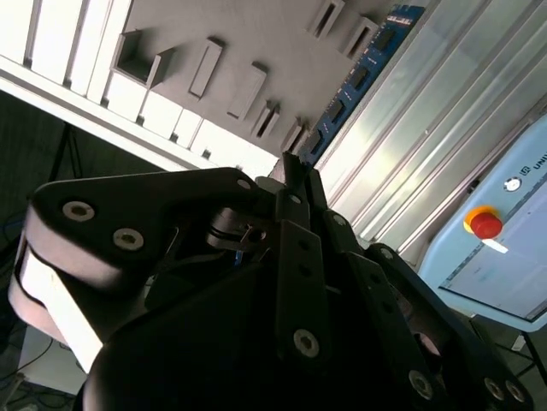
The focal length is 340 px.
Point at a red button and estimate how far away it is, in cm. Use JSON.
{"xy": [487, 226], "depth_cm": 36.0}
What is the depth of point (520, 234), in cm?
39.2
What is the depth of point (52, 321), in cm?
8.1
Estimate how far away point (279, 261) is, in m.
0.08
